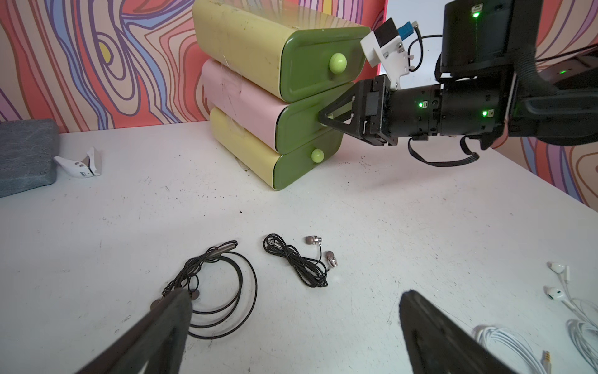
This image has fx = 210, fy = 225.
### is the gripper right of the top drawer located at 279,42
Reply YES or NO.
YES

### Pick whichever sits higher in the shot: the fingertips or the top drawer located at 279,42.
the top drawer located at 279,42

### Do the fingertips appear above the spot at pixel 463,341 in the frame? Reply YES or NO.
YES

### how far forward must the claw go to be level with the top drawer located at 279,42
roughly 20.4cm

